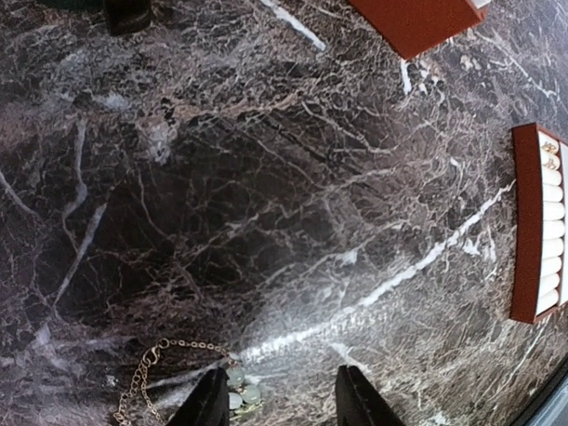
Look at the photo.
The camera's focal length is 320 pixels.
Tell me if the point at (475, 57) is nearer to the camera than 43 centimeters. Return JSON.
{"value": true}
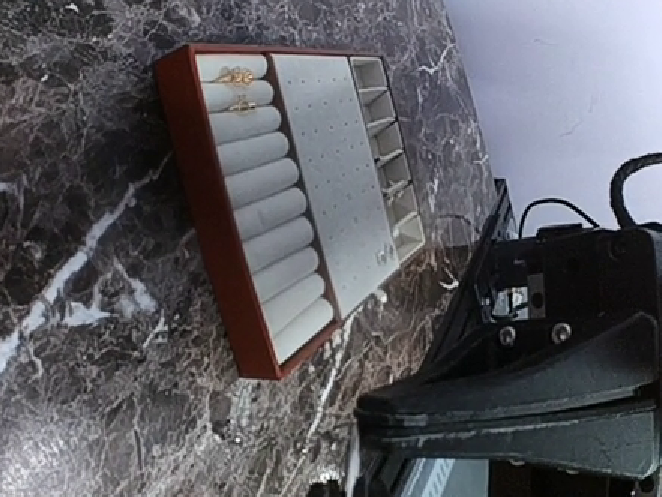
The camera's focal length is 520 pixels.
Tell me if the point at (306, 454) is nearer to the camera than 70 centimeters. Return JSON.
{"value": true}
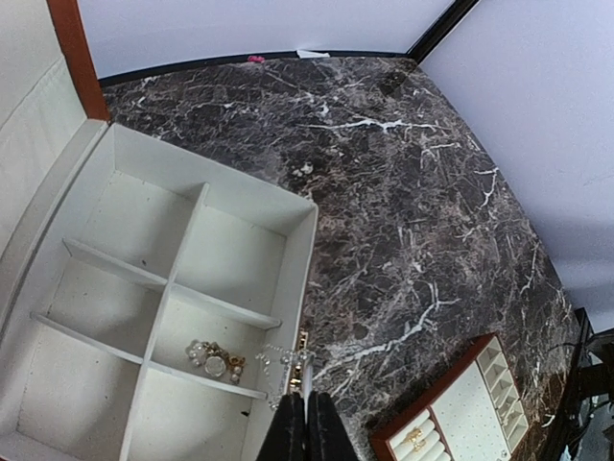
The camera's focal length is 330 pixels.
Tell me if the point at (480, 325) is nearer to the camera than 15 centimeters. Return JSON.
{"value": false}
